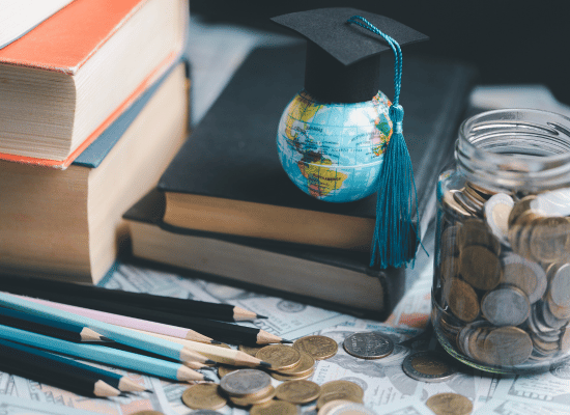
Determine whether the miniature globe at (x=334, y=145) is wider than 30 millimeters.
Yes
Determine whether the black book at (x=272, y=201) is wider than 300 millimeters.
No
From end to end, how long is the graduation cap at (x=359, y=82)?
Maybe 129 millimeters.
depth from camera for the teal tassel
Maybe 467 millimeters.
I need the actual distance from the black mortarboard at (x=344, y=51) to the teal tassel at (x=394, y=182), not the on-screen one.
Just about 71 millimeters.
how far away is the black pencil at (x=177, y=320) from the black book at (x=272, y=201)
Straight line: 80 millimeters.
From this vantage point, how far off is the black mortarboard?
Maybe 440 millimeters.
